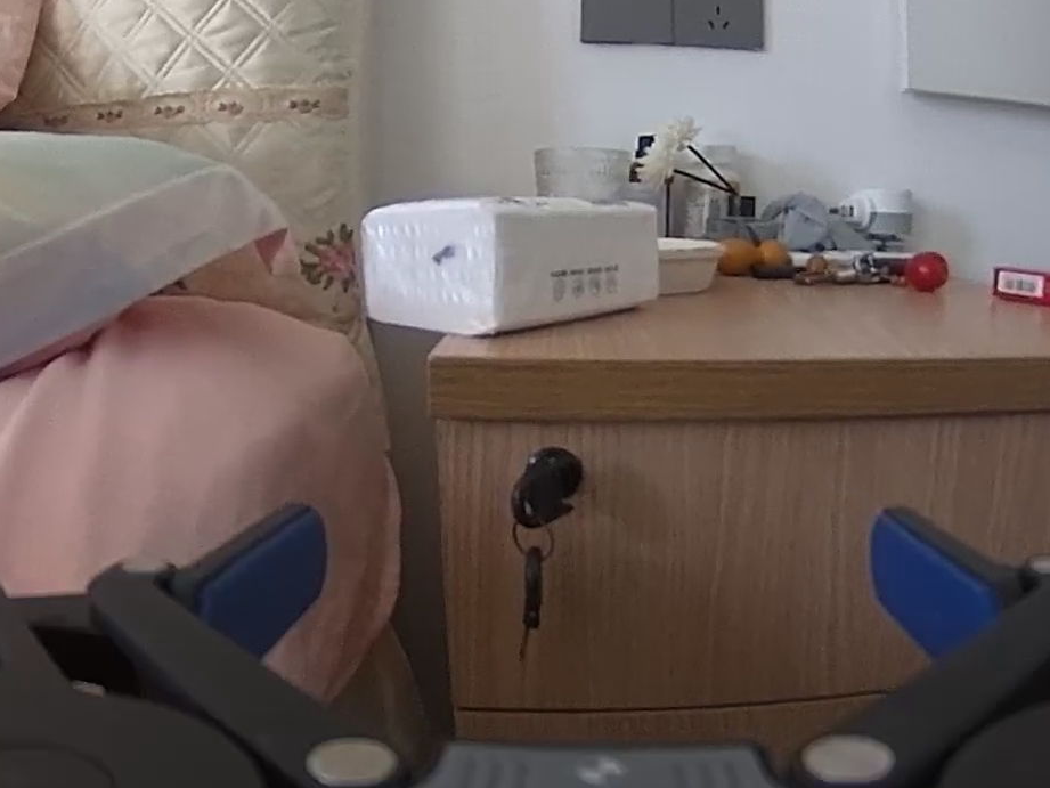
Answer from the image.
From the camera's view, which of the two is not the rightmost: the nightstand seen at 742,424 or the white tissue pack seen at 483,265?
the white tissue pack
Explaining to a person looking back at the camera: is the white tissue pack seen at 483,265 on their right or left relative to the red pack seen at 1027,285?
right
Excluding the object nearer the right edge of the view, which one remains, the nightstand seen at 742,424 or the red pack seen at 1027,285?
the nightstand
